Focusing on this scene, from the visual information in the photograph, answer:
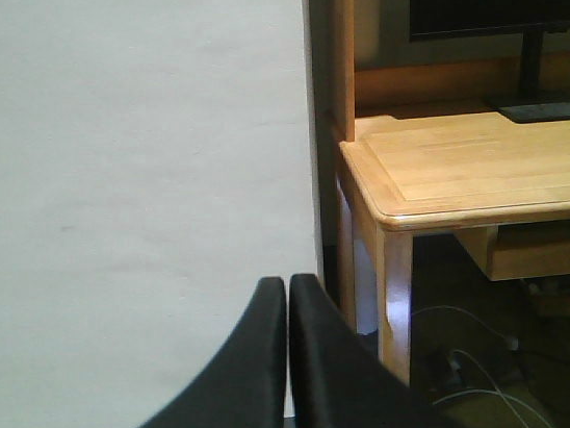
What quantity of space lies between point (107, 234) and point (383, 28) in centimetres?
69.6

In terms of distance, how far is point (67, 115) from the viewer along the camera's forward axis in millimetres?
837

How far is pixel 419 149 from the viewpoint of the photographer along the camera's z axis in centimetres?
82.5

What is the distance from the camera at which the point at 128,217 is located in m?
0.921

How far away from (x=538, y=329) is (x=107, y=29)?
1.365 m

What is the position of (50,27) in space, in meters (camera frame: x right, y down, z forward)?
(-0.358, -0.285, 0.777)

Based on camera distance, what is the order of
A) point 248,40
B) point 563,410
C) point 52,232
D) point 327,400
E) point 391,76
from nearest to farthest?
point 327,400
point 248,40
point 52,232
point 391,76
point 563,410

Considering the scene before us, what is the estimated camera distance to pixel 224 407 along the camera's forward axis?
0.070 meters

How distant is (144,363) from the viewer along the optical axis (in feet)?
3.489

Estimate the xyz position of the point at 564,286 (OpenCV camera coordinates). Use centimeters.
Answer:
(81.0, 20.9, 152.3)

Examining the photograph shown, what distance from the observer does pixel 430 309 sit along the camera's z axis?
161.3 centimetres

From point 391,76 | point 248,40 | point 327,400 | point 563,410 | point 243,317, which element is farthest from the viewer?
point 563,410

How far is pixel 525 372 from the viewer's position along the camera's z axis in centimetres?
136.3

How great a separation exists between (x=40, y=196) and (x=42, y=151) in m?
0.083

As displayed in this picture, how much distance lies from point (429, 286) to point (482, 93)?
31.92 inches

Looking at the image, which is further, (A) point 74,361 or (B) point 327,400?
(A) point 74,361

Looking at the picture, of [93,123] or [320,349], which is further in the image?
[93,123]

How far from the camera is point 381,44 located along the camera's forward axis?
1.087 m

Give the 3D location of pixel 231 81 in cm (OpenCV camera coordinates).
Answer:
(-8.7, -21.5, 82.6)

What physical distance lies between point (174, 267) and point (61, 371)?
0.334 meters

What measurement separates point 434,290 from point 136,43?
1265 mm

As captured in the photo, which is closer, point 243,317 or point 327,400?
point 327,400

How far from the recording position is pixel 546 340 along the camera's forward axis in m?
1.459
